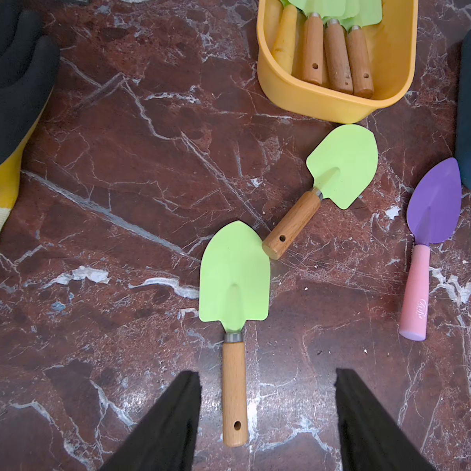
(1) How far apart are the jaw tips and the yellow box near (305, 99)? Use centimeters. Answer in JSON.
Solution: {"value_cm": 24.7}
(2) Are you pointing at the pointed green shovel near (235, 269) closely enough that the miss is under 3.2 cm? Answer in JSON.
Solution: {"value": false}
(3) Is the purple shovel near (434, 208) left or right of the gripper, and by how much? Use centimeters. Answer in JSON. Positive means right.
Solution: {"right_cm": 21.1}
(4) How far away along the pointing direction is the purple shovel near (434, 208) from the gripper fingertips? Use centimeters. Answer in JSON.
Solution: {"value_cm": 24.8}
(5) If we only count the gripper's forward direction, how far is the pointed green shovel near (235, 269) from the fingertips? Use centimeters. Answer in JSON.
Solution: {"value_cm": 16.8}
